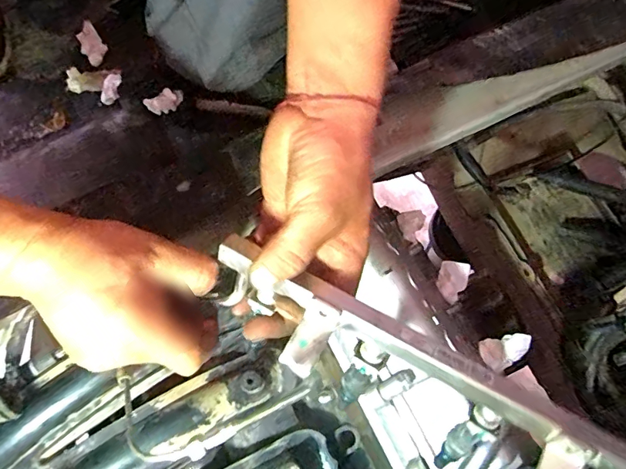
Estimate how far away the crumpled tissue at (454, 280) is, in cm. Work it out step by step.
Opposite edges: (468, 263), (449, 304)
Real span ≈ 4.6 cm
Span in pixels = √((468 - 449)² + (304 - 263)²) = 45 px
Focal length ≈ 460 px
Distance = focal length · real span / span in pixels = 460 · 4.6 / 45 = 47.0 cm
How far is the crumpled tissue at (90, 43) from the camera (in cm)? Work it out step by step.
Opposite edges: (85, 20), (97, 67)
Real span ≈ 5.8 cm
Span in pixels = √((97 - 85)² + (67 - 20)²) = 49 px
Distance = focal length · real span / span in pixels = 460 · 5.8 / 49 = 54.4 cm
